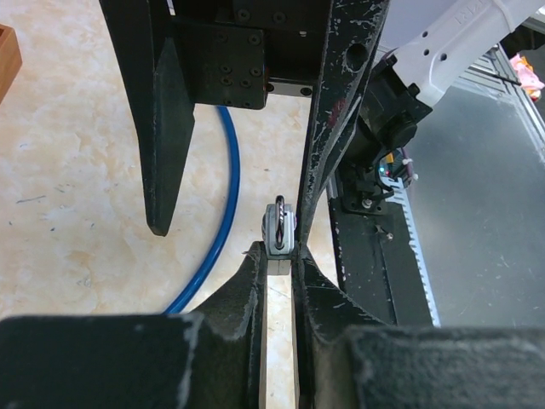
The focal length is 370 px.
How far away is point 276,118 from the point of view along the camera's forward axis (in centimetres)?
53.7

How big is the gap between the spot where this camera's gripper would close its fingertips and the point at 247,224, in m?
0.284

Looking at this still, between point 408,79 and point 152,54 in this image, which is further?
point 408,79

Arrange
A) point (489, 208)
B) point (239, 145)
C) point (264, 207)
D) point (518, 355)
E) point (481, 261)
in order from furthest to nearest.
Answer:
point (489, 208), point (481, 261), point (239, 145), point (264, 207), point (518, 355)

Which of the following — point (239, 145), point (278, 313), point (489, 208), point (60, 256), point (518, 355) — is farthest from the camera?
point (489, 208)

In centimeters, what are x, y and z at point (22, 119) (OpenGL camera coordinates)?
(-27.0, 9.2, -40.0)

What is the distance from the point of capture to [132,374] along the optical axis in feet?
0.116

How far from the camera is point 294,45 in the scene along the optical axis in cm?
16.7

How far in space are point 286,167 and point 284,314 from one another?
0.198 m

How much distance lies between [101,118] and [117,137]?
0.106 feet

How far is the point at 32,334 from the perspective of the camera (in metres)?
0.034

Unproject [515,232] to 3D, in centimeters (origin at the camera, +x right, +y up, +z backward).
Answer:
(39.9, -4.5, -58.9)

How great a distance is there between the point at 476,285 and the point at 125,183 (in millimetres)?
473

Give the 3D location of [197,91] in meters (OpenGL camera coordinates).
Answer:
(-0.038, 0.058, -0.189)

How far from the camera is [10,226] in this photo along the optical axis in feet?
1.125

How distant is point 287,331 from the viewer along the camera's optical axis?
0.383 meters

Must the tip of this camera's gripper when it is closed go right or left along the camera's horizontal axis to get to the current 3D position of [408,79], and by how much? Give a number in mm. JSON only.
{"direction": "right", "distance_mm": 149}

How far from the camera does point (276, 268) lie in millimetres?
137

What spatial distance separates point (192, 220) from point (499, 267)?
45.0 cm

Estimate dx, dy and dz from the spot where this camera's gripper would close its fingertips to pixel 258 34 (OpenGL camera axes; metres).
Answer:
(-0.009, 0.092, -0.008)

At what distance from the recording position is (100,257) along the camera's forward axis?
357 millimetres

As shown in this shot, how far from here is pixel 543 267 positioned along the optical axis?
0.570 metres

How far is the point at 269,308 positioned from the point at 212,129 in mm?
243

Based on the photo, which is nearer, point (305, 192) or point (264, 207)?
point (305, 192)

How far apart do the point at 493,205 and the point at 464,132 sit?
0.163 metres

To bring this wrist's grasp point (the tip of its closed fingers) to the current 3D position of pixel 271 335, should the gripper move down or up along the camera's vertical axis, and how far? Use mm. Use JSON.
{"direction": "down", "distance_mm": 114}

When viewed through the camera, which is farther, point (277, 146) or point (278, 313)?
point (277, 146)
